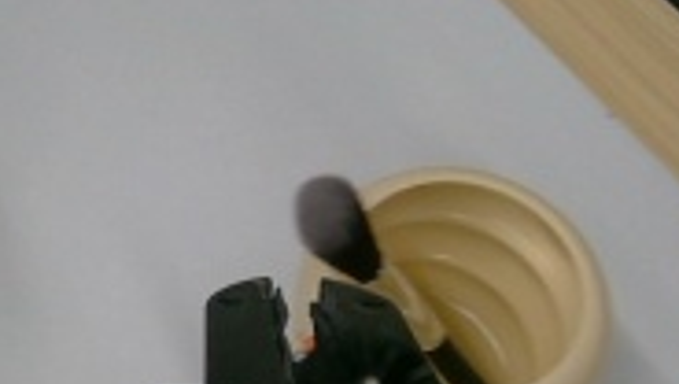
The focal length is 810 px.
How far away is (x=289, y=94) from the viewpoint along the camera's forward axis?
423 millimetres

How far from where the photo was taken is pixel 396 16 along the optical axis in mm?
456

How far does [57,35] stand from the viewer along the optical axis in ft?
1.43

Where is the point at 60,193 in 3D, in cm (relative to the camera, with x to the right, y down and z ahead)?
(-13.7, 0.0, 38.3)

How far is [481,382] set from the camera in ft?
1.10

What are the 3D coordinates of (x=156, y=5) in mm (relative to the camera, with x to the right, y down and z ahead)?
(-103, -104, 452)

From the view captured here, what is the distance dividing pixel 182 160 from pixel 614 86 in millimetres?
241

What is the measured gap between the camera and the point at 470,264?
320 mm

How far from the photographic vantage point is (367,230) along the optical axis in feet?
0.81

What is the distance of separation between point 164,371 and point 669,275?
0.23 m

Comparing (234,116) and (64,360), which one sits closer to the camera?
(64,360)

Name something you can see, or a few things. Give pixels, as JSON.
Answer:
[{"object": "brush handle", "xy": [455, 367]}]

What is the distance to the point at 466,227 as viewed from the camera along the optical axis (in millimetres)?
303

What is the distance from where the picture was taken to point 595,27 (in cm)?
49.7

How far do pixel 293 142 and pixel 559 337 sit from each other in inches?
6.90

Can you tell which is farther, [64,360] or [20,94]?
[20,94]

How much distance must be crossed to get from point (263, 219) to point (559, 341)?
0.15m
